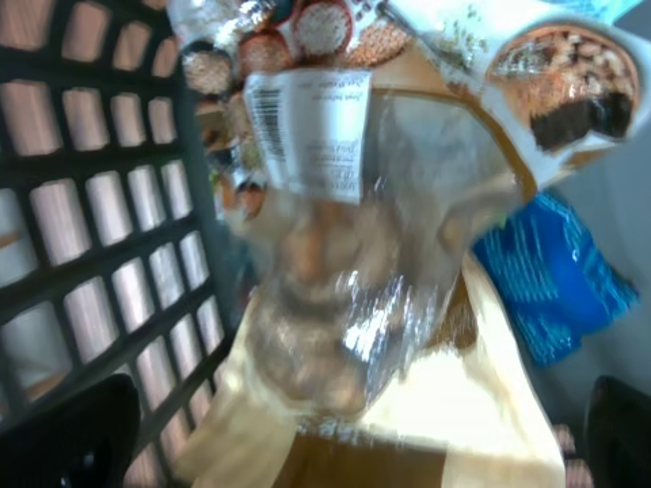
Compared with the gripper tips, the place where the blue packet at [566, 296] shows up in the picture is higher.
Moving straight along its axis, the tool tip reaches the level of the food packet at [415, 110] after 6 cm.
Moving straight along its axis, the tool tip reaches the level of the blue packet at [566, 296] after 9 cm.
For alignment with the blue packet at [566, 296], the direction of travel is right.
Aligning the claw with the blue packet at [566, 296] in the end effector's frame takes 9 cm to the right and 3 cm down.
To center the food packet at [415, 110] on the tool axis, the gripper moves 2 cm to the right and 5 cm up.
